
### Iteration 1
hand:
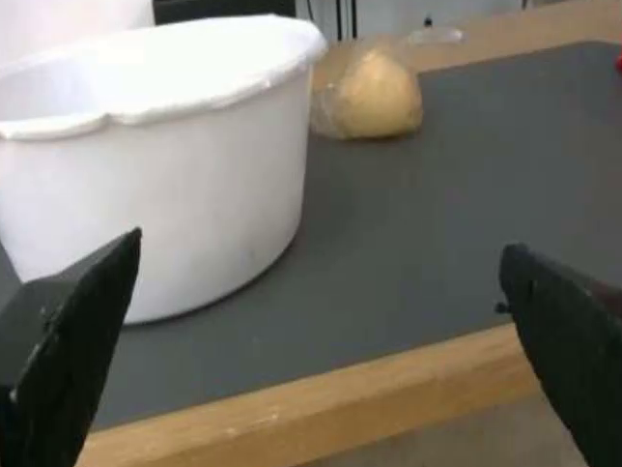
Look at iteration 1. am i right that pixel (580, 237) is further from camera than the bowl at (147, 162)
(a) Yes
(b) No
a

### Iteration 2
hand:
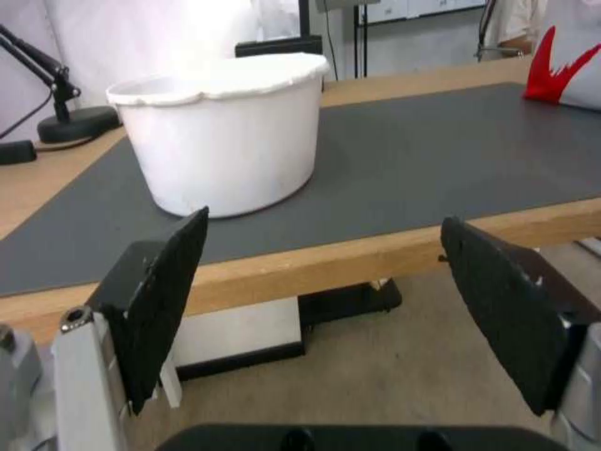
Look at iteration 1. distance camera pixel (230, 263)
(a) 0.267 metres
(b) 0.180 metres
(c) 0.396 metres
a
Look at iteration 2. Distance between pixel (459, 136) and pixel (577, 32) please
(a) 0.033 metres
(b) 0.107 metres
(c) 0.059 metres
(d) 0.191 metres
d

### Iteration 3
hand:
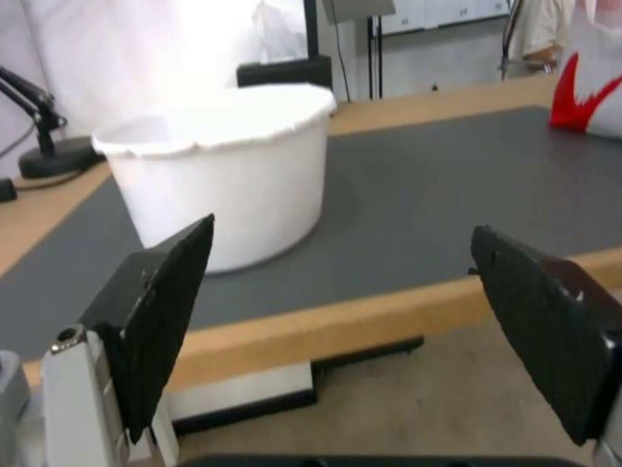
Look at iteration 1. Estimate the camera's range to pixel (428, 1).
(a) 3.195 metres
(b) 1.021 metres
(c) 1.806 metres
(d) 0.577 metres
a
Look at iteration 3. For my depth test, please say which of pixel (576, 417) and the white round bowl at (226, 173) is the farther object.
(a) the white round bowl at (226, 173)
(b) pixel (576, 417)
a
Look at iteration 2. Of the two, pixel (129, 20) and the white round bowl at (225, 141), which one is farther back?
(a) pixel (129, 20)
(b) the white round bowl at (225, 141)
a
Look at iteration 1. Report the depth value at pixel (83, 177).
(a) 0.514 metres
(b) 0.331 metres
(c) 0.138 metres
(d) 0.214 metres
d
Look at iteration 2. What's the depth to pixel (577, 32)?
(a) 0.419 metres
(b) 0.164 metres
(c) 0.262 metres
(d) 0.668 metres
a
